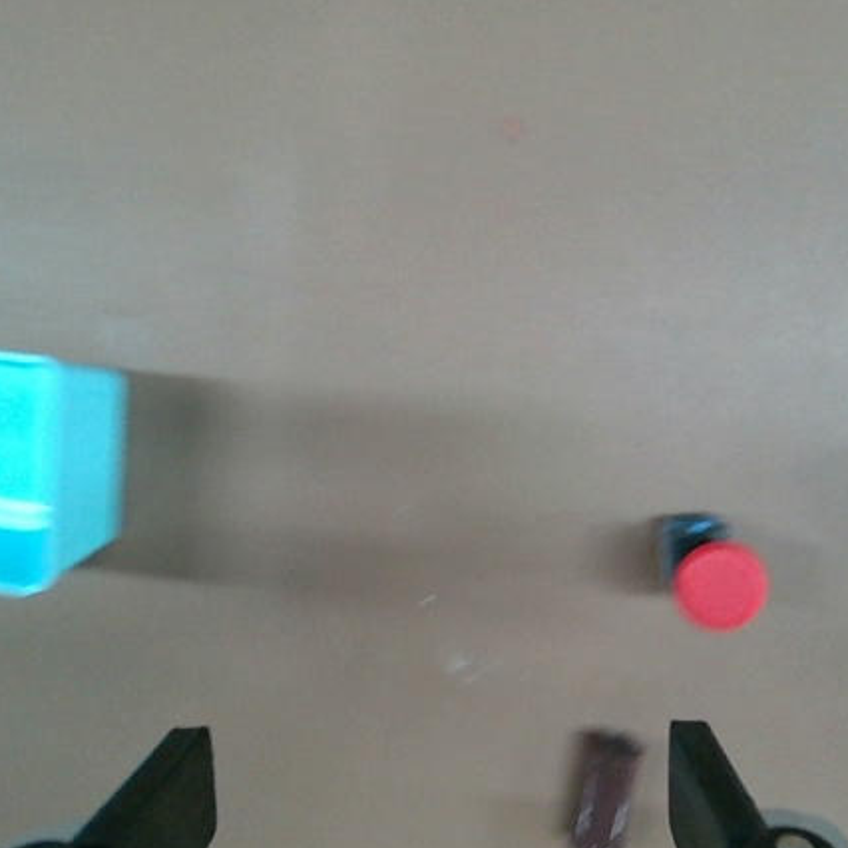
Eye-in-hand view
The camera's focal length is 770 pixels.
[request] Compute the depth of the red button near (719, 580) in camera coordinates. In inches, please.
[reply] 13.2 in from the camera.
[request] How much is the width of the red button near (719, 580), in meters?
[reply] Probably around 0.040 m.
